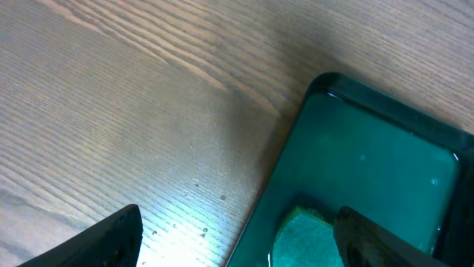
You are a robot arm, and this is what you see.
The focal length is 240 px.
- How far is the rectangular dark green tray at <370, 170> from my fingertips in cm?
= 20.6
- For the green sponge at <304, 241>, what's the left/right correction for the gripper in cm?
= right by 5.8
- How much does the wrist need to advance for the fingertips to be even with the green sponge at <304, 241> in cm?
= 7.8
- Based on the hand-eye camera, up or down to aim at the green sponge at <304, 241>?
= down
